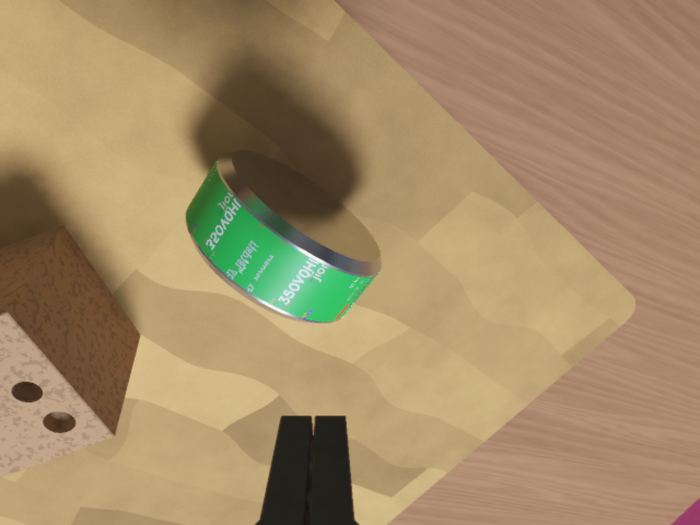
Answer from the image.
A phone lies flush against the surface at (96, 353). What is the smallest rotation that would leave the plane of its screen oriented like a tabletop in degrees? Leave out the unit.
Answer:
90
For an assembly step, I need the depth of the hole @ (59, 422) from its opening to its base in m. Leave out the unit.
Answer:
0.007
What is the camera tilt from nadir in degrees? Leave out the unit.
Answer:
32
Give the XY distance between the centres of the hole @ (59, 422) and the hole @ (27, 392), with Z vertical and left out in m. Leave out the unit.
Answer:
0.020
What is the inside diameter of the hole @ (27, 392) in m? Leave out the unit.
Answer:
0.011
